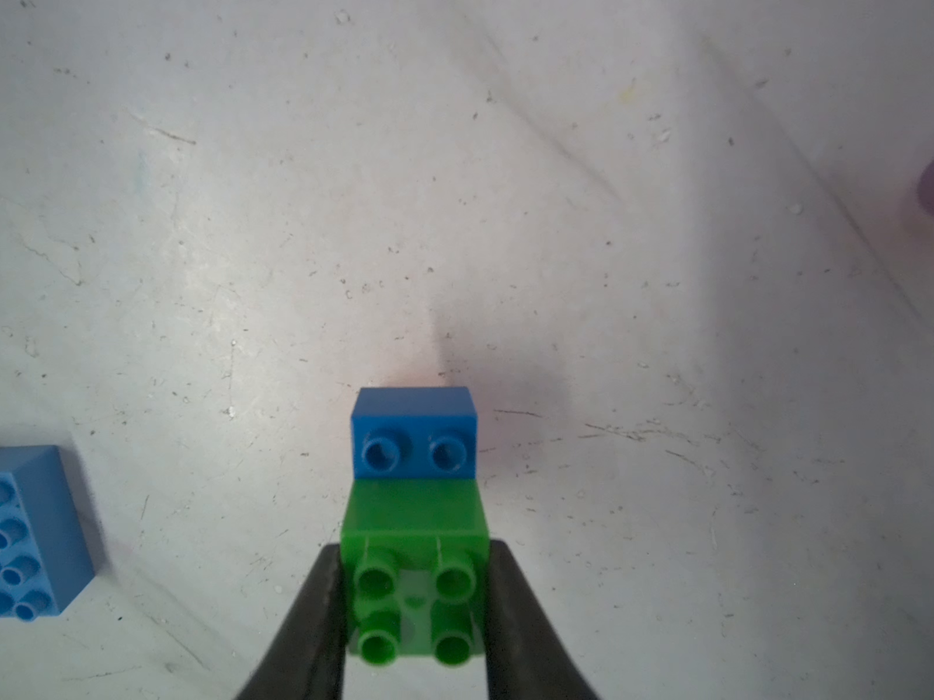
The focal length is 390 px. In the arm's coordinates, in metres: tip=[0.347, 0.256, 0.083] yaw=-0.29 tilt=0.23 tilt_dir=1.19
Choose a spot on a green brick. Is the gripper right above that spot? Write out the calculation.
Green brick: pixel (415, 545)
Where the gripper would land: (413, 566)
Error right in the image ≈ 0.000 m
Error up in the image ≈ 0.014 m
Image right, in the arm's axes = (cos(yaw), sin(yaw)) = (cos(-0.29), sin(-0.29)) = (0.958, -0.286)
Image up, in the arm's axes = (-sin(yaw), cos(yaw)) = (0.286, 0.958)
Move = error right * image right + error up * image up = 0.000 * (0.958, -0.286) + 0.014 * (0.286, 0.958) = (0.004, 0.013) m
New position = tip + move = (0.347, 0.256) + (0.004, 0.013) = (0.351, 0.269) m
Distance to move = sqrt(0.004^2 + 0.013^2) = 0.014 m
Lined up (within 0.02 m)? 0.014 < 0.02, so yes
